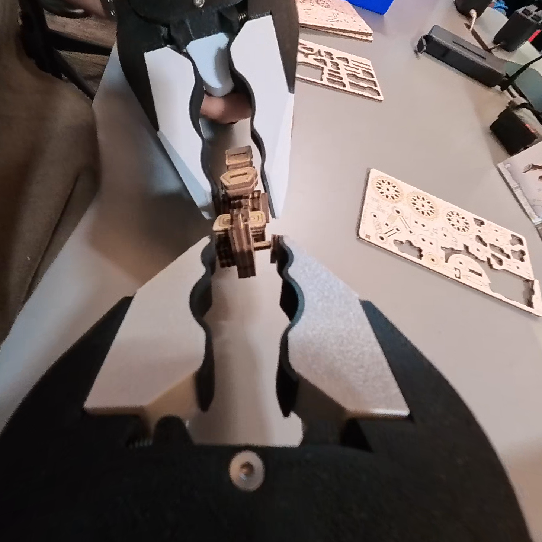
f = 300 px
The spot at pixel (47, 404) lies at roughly 2.4in from the camera.
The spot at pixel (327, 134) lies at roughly 12.0in from the camera.
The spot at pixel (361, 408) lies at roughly 2.6in from the camera.
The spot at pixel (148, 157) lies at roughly 8.7in from the camera.
